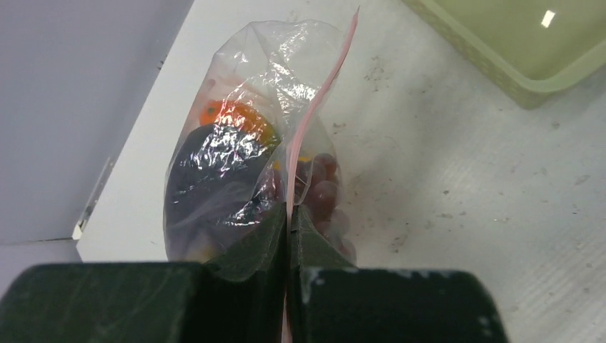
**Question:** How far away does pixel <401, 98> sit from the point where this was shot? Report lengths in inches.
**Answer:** about 11.9in

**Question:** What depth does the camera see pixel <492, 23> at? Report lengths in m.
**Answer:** about 0.263m

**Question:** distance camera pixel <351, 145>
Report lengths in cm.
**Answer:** about 32.6cm

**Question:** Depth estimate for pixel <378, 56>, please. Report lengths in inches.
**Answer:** about 12.5in

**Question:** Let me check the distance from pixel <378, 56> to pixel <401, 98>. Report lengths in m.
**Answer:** about 0.053m

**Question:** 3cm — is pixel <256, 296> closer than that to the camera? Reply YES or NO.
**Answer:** NO

